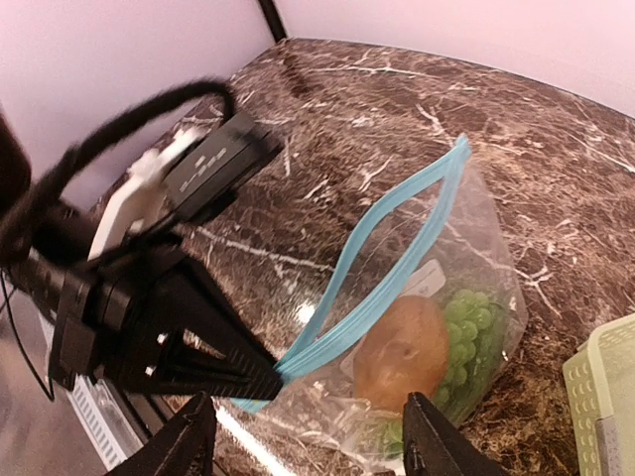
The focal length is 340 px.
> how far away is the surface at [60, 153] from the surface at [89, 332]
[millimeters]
626 mm
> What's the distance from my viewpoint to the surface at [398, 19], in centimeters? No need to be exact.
56 cm
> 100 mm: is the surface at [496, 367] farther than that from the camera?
yes
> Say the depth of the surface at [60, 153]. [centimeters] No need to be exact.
54 cm
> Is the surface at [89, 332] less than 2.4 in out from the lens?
no
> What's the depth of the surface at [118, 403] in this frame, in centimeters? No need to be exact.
34 cm
